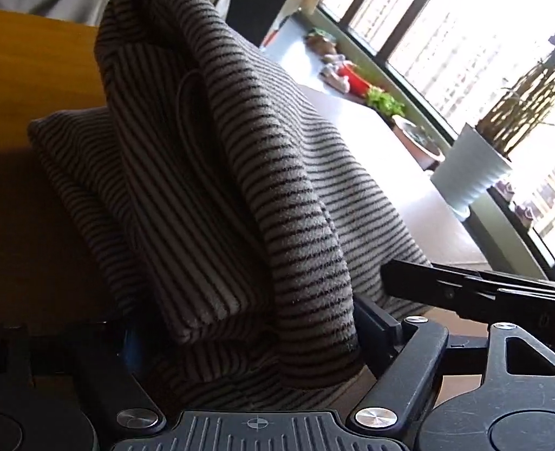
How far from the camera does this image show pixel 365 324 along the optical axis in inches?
4.50

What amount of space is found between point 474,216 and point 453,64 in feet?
3.500

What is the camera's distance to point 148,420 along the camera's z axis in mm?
63

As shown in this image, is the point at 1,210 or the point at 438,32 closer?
the point at 1,210

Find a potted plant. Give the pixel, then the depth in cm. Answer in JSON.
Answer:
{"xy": [477, 170], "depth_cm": 166.4}

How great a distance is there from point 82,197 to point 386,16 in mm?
3242

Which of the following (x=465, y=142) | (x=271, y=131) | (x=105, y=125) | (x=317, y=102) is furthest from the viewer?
(x=465, y=142)

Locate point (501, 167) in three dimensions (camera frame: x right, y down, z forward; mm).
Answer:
(1004, -245, 1609)

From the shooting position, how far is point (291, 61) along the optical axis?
7.822 feet

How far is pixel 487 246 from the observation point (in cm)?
182.2

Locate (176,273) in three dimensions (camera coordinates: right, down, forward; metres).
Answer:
(-0.028, 0.013, 0.109)

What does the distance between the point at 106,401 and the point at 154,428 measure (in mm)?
11

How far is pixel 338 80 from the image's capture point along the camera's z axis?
2.355 metres

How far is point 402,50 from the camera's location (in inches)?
105.44

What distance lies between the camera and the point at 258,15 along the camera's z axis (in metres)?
1.224

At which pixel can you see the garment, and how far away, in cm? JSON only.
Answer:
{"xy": [222, 170], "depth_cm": 11.7}

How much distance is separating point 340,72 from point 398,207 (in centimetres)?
236.6

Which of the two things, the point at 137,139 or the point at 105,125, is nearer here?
the point at 137,139

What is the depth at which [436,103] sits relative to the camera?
2434 mm
